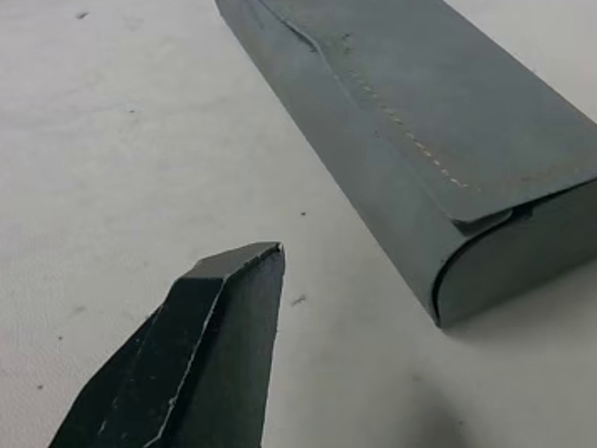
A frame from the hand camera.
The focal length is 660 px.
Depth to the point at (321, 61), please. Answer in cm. 17.1 centimeters
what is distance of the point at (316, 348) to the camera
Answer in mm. 148 millimeters
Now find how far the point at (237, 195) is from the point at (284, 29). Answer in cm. 4.8 centimeters
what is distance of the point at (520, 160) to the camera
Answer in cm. 13.5 centimeters
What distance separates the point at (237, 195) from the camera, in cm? 18.3 centimeters
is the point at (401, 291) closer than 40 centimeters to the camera yes
